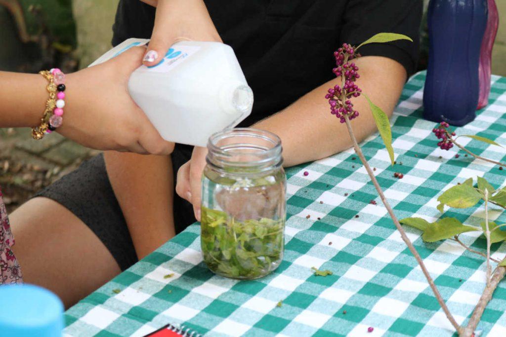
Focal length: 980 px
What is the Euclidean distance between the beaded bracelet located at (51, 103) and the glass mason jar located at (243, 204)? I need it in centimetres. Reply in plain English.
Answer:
Close to 25.6 cm.
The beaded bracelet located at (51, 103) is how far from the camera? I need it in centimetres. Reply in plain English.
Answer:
Its depth is about 109.1 cm.
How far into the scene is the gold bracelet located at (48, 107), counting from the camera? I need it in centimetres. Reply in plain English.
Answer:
It's about 109.2 cm away.
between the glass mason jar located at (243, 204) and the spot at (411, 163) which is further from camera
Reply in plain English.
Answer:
The spot at (411, 163), by depth.
